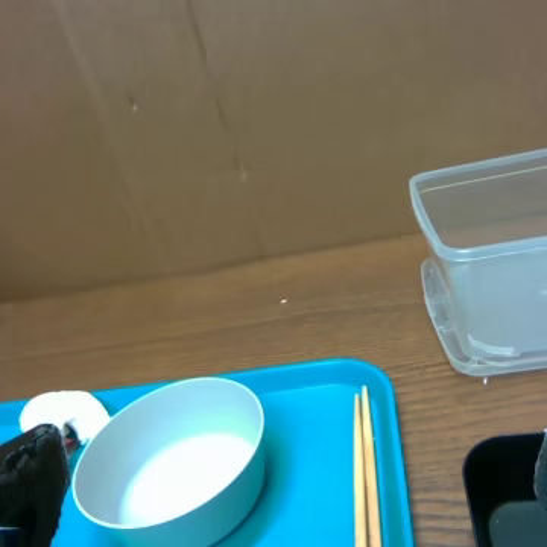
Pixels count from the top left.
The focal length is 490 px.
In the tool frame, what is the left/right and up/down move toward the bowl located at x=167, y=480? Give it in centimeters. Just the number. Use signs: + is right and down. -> -9, 20
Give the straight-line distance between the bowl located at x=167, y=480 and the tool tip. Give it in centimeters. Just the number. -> 28
